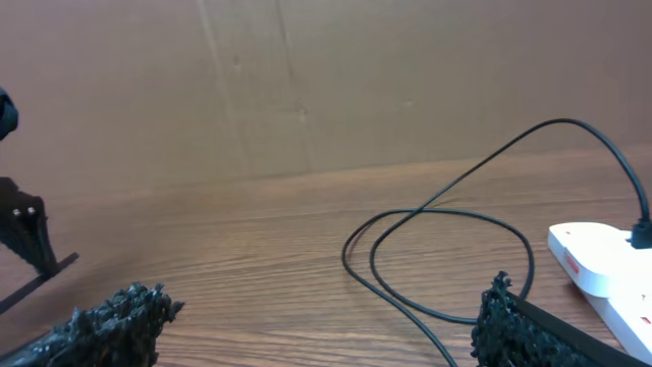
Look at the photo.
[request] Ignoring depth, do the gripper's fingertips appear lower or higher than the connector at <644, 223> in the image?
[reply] Lower.
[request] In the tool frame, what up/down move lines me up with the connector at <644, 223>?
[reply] Down 6.0 cm.
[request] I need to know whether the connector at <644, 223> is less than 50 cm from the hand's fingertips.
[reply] Yes.
